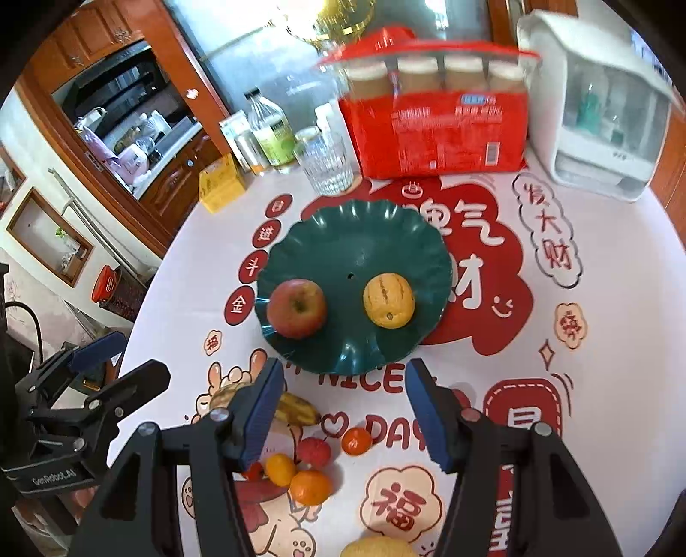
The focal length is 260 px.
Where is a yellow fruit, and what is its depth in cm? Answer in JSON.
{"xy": [389, 300], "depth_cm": 23.9}
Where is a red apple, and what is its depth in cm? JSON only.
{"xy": [296, 309], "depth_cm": 26.3}
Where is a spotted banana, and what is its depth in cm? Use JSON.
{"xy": [296, 407], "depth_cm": 23.9}
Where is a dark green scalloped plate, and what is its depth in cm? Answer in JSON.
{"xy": [343, 231], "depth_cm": 35.4}
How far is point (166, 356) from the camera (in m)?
0.361
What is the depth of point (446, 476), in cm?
19.1
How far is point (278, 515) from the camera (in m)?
0.206
